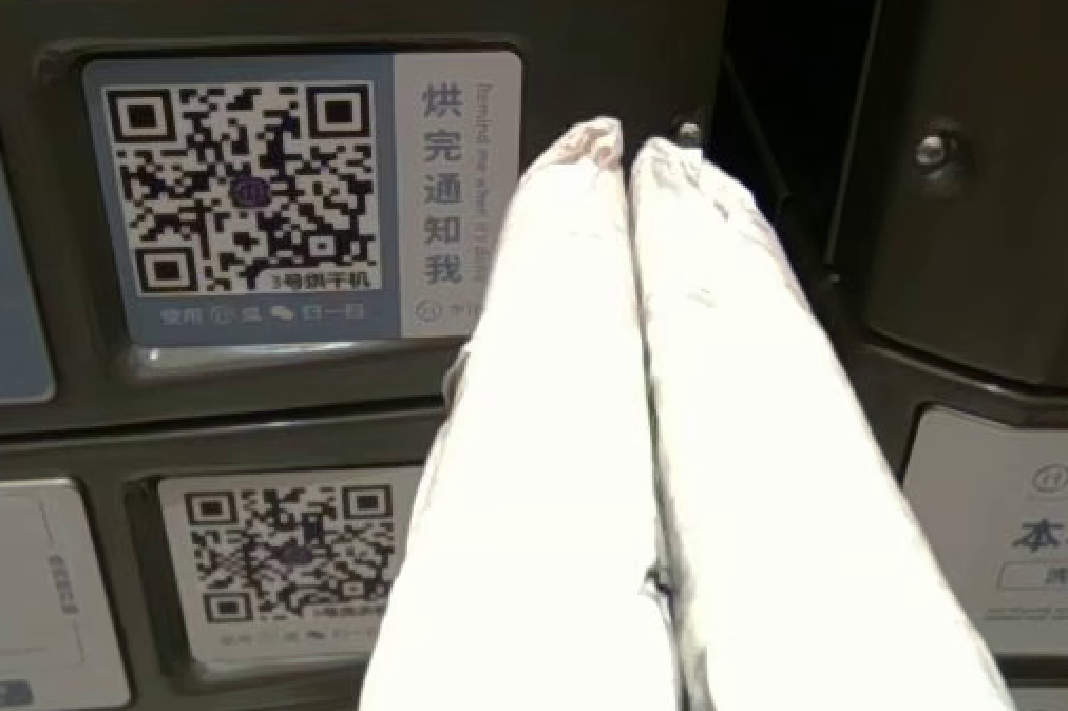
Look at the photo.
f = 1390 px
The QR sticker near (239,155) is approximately 6.1 cm in width.
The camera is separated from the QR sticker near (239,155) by 32.7 cm.
